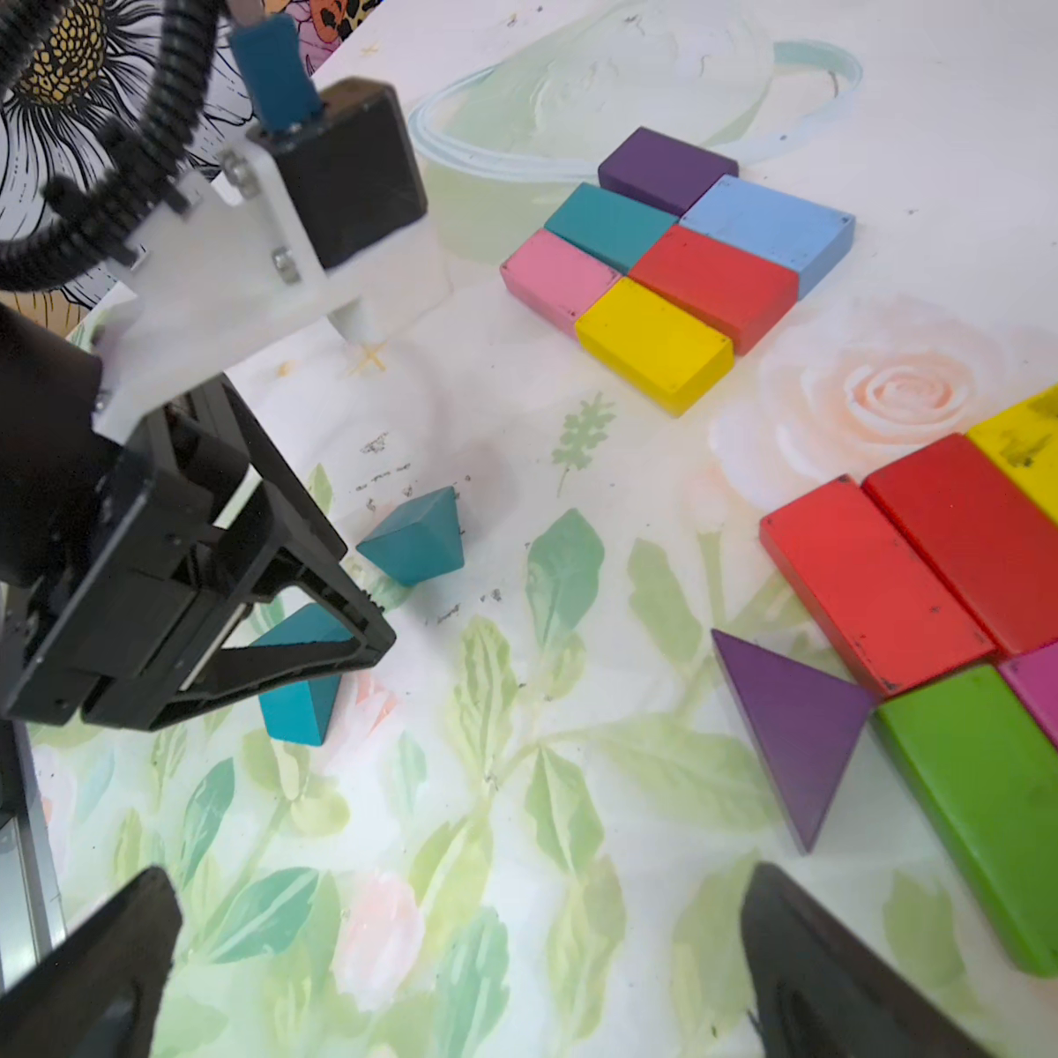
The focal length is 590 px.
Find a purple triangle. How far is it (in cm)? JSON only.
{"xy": [791, 725], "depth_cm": 15.4}
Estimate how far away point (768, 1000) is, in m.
0.086
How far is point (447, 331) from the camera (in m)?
0.309
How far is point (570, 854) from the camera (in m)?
0.191
